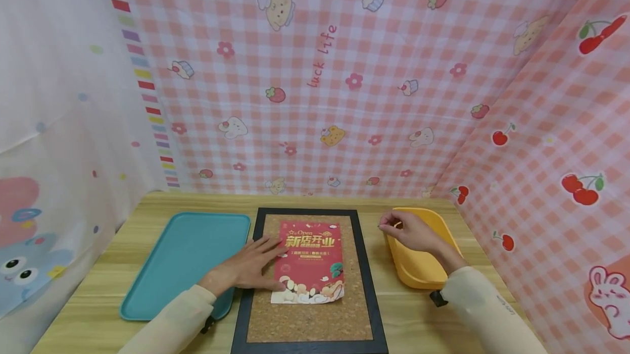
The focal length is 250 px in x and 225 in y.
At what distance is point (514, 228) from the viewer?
60.1cm

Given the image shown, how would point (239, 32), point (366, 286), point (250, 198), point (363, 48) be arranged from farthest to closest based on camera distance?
point (250, 198) > point (366, 286) > point (363, 48) > point (239, 32)

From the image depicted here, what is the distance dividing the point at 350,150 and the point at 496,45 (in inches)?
15.84

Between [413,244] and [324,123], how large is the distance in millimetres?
387

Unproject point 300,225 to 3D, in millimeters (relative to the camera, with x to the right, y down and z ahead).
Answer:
(-40, 153, 722)

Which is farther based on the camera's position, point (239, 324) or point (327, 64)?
point (327, 64)

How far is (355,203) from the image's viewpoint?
0.80 m

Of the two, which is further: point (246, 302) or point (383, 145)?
point (383, 145)

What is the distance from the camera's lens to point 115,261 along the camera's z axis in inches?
24.05

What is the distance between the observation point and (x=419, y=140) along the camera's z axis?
2.317 ft

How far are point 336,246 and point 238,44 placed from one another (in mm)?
567

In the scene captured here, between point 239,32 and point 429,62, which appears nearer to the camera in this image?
point 239,32

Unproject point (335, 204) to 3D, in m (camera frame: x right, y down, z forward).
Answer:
(0.064, 0.095, 0.789)

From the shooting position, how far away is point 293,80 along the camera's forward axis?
57.7 cm

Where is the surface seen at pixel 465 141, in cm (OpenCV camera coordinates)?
(41.3, -10.8, 68.6)

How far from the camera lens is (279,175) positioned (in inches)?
30.88

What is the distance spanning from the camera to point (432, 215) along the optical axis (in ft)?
2.28

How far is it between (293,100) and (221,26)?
0.701ft

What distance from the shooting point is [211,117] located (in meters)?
0.62

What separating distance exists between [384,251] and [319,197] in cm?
27.0

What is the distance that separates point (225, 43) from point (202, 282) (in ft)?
1.68

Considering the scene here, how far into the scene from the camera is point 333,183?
2.640ft

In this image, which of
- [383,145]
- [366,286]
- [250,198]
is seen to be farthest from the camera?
[250,198]
